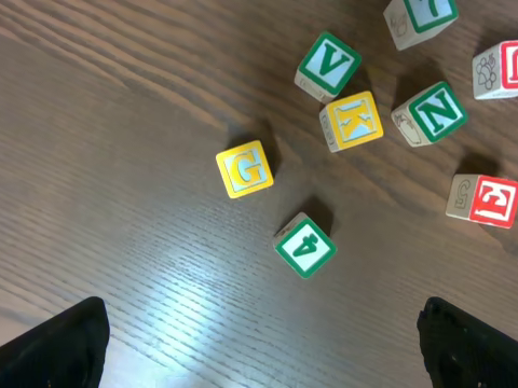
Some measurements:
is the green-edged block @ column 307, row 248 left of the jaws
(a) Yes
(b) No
b
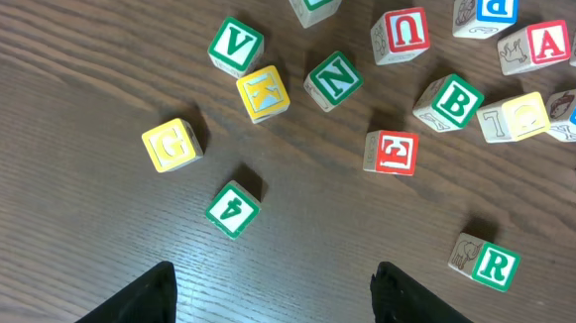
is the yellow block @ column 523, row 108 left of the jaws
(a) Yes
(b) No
b
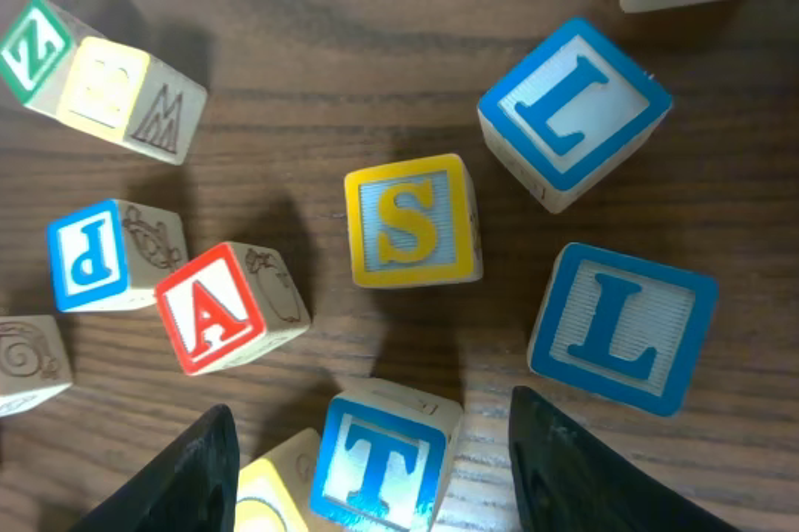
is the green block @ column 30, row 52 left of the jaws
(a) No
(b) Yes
b
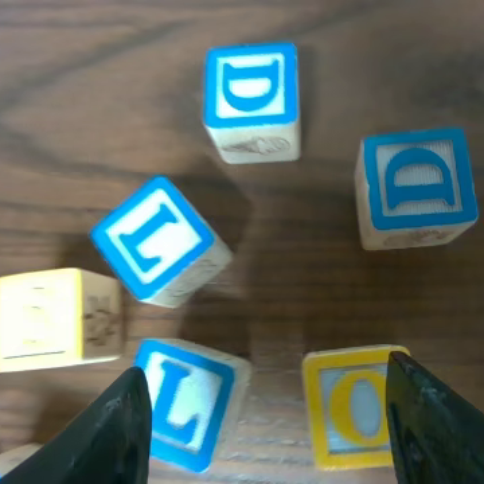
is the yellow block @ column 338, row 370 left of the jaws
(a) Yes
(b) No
b
